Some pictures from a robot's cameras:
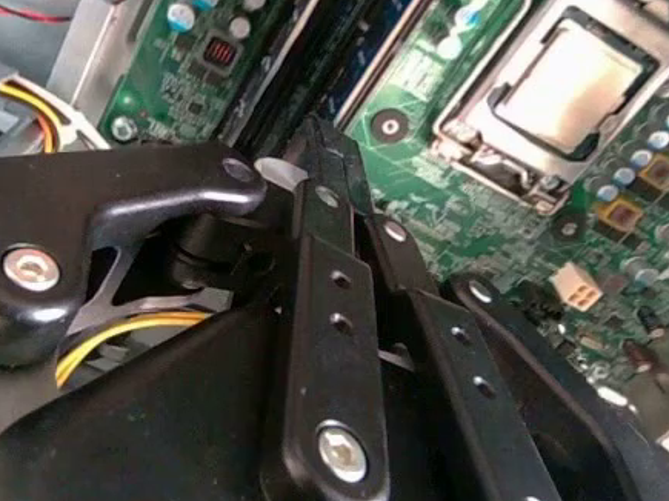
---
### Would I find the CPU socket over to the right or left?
right

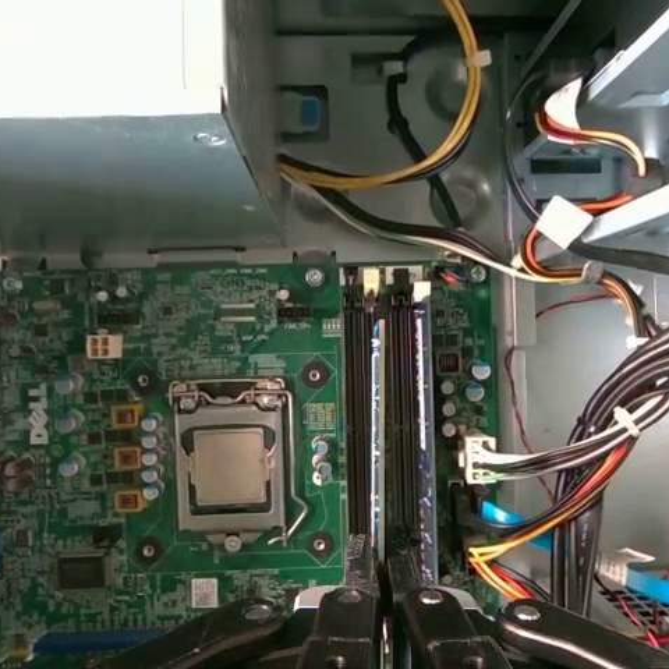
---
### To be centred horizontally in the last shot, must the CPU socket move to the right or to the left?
right

